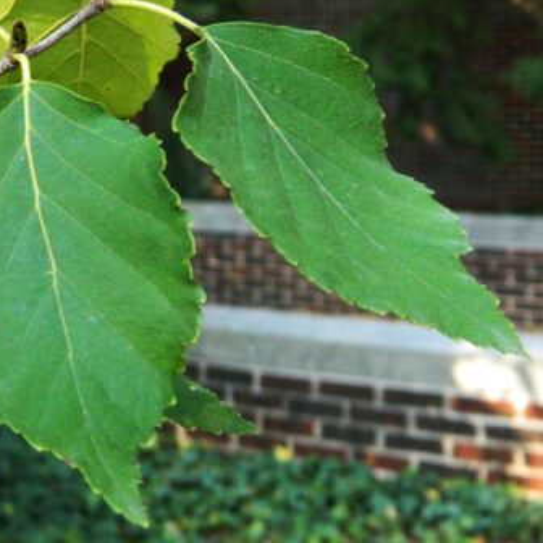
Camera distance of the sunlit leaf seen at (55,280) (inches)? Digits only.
12.4
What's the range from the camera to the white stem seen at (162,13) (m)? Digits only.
0.368
